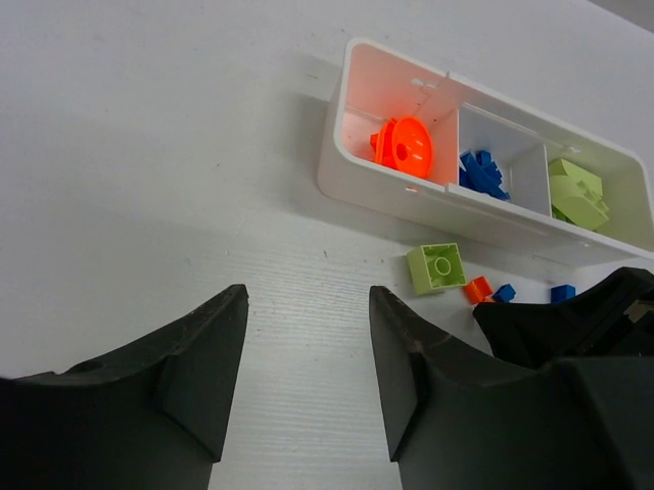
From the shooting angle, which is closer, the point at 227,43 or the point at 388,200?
the point at 388,200

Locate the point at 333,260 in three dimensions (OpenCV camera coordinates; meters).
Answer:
(0.003, 0.007, 0.274)

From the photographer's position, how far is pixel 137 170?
245 millimetres

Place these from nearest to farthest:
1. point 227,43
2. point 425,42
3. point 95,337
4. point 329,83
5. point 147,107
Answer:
point 95,337
point 147,107
point 227,43
point 329,83
point 425,42

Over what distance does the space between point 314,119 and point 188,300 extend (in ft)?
0.538

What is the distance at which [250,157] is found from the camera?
0.904 feet

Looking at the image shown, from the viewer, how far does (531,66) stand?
432 millimetres

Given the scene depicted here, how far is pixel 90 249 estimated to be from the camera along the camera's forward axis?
0.730 feet

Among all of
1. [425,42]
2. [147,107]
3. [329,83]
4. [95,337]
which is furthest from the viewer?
[425,42]

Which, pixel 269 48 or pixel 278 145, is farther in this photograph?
pixel 269 48

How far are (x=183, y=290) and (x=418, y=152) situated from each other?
0.188 meters

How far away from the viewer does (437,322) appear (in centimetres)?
28.9

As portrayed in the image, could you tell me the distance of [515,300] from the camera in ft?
1.053

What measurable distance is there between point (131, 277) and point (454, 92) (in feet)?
0.823

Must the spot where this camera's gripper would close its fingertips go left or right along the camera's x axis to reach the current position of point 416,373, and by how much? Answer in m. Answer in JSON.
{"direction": "right", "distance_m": 0.022}

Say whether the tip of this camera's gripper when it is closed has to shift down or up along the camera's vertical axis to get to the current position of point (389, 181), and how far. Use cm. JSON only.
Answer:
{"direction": "up", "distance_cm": 5.9}

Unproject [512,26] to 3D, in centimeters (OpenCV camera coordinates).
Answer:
(20.5, -25.2, 44.2)

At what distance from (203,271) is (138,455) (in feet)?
0.602

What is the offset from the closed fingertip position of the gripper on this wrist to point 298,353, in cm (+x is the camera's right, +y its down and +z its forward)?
(-1.3, 4.7, 9.7)

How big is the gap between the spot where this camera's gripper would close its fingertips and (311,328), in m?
0.110

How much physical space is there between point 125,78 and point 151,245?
0.387 ft

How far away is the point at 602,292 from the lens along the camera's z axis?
7.88 inches

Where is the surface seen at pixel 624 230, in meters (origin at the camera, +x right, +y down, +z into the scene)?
(0.247, -0.017, 0.331)

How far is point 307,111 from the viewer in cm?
30.5

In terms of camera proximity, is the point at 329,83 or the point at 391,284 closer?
the point at 391,284

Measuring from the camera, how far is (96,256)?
0.223m

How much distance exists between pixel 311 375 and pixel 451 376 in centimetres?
19.1
